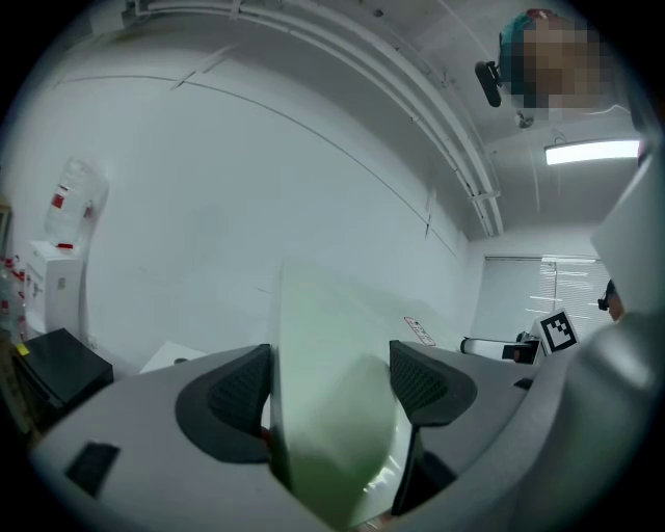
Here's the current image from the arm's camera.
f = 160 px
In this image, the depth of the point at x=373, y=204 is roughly 1132 mm.
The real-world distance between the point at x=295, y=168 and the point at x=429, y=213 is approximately 1446 mm.
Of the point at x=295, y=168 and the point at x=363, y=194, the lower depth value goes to the point at x=295, y=168.
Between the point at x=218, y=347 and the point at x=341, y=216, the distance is 1077 mm.
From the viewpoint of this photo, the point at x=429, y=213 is 1508 mm away.
